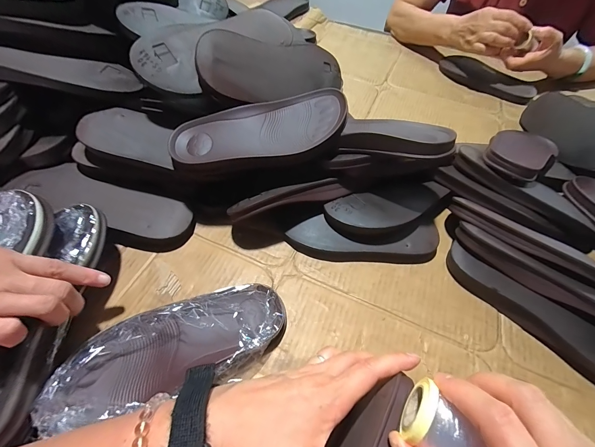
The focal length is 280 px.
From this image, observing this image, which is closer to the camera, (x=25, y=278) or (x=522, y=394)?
(x=522, y=394)

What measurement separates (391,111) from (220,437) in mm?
560

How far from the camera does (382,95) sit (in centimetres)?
57.6

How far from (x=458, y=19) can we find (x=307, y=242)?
61.3 cm

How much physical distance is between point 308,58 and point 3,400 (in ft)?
1.43

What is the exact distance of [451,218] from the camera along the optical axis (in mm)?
392

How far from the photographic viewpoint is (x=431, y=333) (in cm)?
29.9

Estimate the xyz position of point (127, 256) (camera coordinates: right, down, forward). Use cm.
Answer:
(-19.7, 3.8, 32.7)

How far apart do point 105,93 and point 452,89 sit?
632 millimetres

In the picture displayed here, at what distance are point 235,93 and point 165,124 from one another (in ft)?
0.32

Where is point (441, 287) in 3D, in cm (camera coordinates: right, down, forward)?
(16.7, 7.5, 33.0)

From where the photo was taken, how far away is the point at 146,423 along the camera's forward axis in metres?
0.17

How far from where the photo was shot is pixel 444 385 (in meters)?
0.18

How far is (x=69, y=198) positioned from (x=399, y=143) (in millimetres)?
392

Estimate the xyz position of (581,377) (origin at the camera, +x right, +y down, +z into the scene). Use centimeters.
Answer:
(27.9, 15.2, 27.8)

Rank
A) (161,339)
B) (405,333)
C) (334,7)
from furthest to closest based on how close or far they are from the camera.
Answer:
(334,7), (405,333), (161,339)

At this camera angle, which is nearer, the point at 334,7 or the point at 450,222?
the point at 450,222

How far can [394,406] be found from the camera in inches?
7.96

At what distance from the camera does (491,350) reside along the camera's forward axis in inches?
11.52

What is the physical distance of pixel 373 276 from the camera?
0.33 meters

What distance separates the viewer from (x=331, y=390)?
0.652 feet

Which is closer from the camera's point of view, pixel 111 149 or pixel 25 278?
pixel 25 278

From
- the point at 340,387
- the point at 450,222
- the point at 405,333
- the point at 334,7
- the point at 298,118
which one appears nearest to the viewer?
the point at 340,387
